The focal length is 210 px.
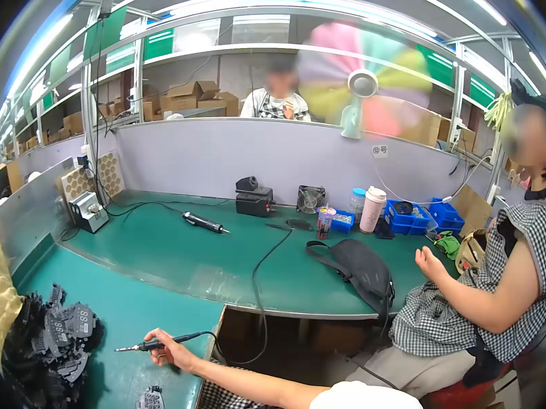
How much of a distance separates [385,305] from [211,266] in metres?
0.553

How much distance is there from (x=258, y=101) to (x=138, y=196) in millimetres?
1003

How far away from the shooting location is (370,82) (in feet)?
1.654

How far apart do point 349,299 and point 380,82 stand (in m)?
0.667

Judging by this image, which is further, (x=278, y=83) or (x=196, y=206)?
(x=278, y=83)

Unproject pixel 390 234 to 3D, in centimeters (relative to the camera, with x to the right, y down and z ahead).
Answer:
(53.0, 13.3, 83.7)

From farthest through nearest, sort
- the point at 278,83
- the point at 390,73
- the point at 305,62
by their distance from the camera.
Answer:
the point at 278,83, the point at 305,62, the point at 390,73

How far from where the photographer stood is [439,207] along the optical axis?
84.8 cm

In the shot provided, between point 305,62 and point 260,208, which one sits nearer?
point 305,62

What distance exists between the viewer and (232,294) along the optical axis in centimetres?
54.8

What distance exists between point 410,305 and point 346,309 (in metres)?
0.200

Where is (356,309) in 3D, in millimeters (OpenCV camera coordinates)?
(241, 301, 516)

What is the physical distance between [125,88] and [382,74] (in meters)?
4.130

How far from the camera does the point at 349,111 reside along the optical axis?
0.713 metres

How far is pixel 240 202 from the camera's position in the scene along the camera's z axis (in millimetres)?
910

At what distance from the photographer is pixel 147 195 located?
1034 millimetres

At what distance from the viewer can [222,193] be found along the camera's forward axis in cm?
107.2

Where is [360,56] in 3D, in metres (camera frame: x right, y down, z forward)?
(0.246, -0.429, 0.452)

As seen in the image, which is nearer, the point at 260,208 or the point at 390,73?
the point at 390,73

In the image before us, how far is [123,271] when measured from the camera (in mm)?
557

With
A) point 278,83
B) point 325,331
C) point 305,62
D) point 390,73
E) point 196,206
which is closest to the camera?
point 390,73

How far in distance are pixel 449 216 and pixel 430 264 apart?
63.0 centimetres

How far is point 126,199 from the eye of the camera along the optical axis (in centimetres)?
96.8
